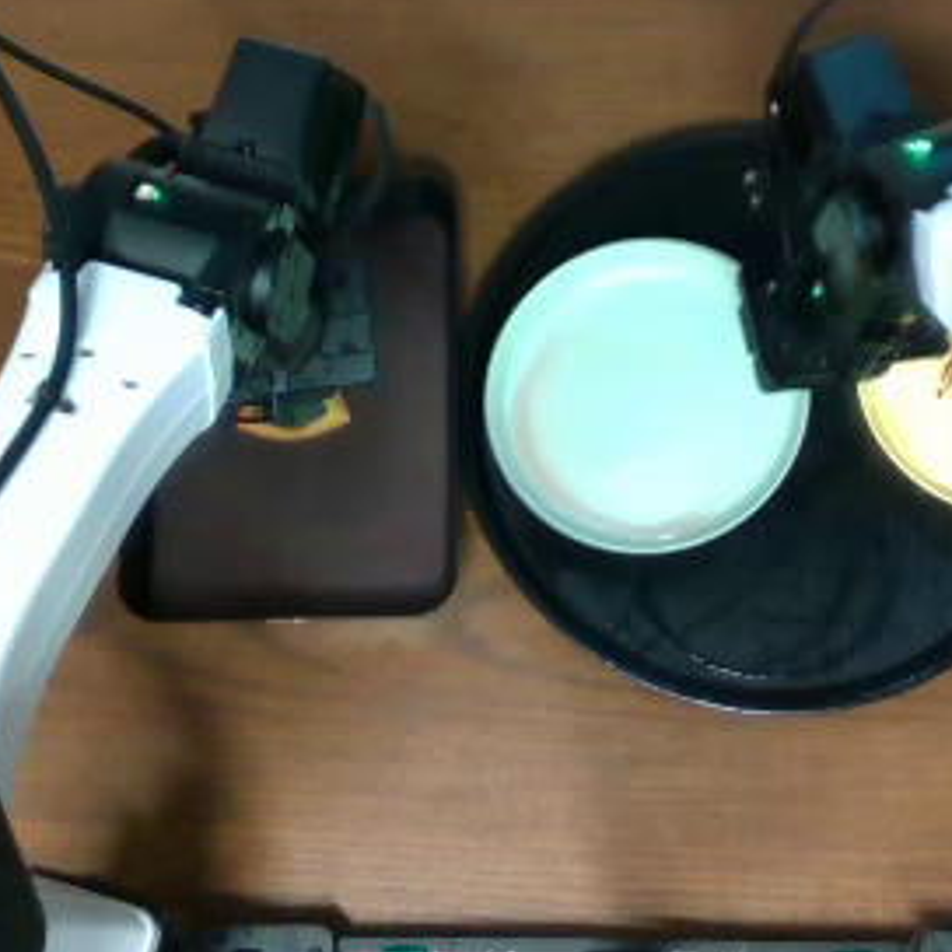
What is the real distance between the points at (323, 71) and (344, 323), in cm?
14.1
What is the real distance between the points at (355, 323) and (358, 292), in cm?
1.5
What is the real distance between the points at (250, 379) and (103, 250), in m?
0.196
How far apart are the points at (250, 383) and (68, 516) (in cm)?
25.5
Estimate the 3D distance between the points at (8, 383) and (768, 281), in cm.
42.3
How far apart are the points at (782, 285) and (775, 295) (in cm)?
0.7
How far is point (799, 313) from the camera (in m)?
0.810
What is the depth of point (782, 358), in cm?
80.2
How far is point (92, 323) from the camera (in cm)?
52.2
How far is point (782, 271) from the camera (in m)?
0.815
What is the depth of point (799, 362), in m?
0.803
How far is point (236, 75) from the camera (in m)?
0.620
